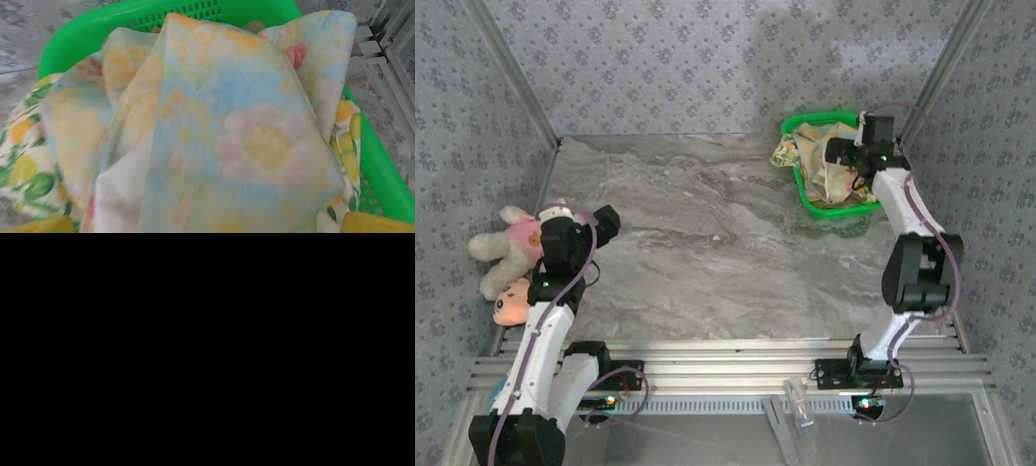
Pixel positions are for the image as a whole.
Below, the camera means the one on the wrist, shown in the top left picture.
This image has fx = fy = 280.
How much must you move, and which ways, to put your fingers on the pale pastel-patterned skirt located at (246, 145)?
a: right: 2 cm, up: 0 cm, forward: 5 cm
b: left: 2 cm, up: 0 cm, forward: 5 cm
a
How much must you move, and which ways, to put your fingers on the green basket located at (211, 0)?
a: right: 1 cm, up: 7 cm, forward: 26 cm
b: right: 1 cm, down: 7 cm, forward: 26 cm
a
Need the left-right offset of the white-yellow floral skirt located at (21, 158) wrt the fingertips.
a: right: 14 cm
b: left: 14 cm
b
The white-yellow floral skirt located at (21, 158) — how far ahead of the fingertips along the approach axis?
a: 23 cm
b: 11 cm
b
